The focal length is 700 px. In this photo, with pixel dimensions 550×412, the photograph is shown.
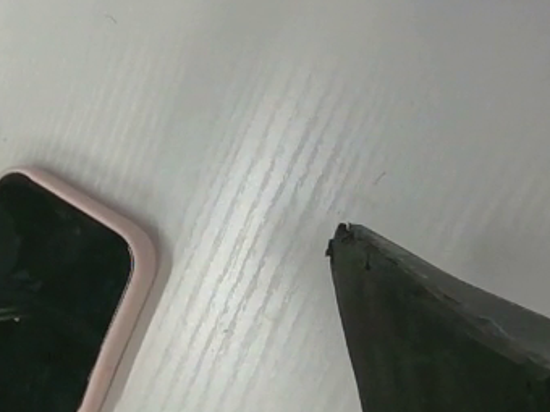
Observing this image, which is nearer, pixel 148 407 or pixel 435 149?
pixel 435 149

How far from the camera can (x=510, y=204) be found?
204 mm

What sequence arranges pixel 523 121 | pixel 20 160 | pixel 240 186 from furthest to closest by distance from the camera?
1. pixel 20 160
2. pixel 240 186
3. pixel 523 121

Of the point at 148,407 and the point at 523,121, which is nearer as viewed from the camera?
the point at 523,121

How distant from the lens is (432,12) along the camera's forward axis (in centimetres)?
21.0

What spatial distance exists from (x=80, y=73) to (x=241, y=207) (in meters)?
0.08

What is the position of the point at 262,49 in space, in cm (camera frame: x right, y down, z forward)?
(-0.5, -5.1, 22.7)

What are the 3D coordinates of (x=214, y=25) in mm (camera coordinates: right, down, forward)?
(-21, -61, 232)

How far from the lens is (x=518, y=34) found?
0.20 m

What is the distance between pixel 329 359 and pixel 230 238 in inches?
1.88

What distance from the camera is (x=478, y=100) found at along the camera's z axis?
0.21 m

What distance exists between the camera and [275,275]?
0.23m

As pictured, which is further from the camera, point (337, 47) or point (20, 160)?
point (20, 160)

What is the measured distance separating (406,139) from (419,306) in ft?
0.36

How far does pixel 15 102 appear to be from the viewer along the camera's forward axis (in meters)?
0.26

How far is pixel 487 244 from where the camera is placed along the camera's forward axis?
0.675 feet

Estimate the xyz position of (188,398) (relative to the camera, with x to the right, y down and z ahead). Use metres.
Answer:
(-0.030, 0.064, 0.236)

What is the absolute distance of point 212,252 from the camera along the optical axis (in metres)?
0.23

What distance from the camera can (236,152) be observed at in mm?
230

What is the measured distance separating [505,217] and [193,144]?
0.10 m

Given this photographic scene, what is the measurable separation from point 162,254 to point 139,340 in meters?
0.03

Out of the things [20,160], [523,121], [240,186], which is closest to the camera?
[523,121]

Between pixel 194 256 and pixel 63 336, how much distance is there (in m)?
0.06
